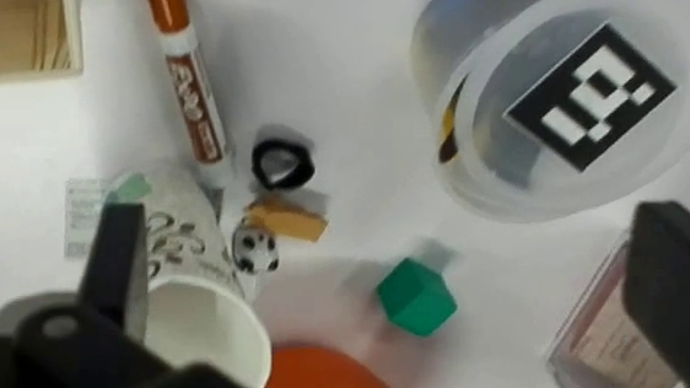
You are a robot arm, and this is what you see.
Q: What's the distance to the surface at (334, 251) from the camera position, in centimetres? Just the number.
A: 53.5
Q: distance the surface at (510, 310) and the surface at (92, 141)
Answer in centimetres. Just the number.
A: 29.3
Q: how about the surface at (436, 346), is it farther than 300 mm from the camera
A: Yes.
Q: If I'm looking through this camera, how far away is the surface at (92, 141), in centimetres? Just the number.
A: 46.0
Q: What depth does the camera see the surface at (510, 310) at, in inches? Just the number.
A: 23.7
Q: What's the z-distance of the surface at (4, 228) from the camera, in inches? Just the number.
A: 18.8
